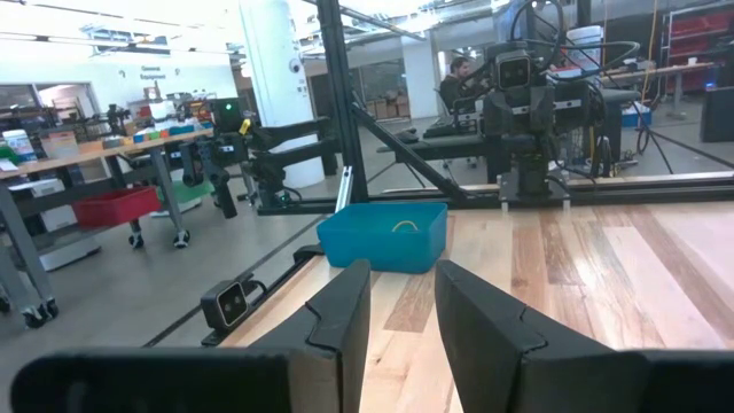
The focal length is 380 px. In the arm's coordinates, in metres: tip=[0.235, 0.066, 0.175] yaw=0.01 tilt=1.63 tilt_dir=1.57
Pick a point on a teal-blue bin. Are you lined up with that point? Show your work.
Teal-blue bin: pixel (360, 234)
Spot straight below the gripper: below the picture
Gap right in the picture ≈ -0.040 m
Gap up in the picture ≈ 0.400 m
Picture right, in the arm's axes = (cos(yaw), sin(yaw)) = (cos(0.01), sin(0.01)) = (1.000, 0.010)
Picture up, in the arm's axes = (-sin(yaw), cos(yaw)) = (-0.010, 1.000)
Move = gap right * picture right + gap up * picture up = -0.040 * (1.000, 0.010) + 0.400 * (-0.010, 1.000) = (-0.044, 0.400) m
New position = tip + move = (0.235, 0.066) + (-0.044, 0.400) = (0.191, 0.466) m
Length of the move = sqrt((-0.044)^2 + 0.400^2) = 0.402 m
Lined up (within 0.02 m)? 0.402 >= 0.02, so no
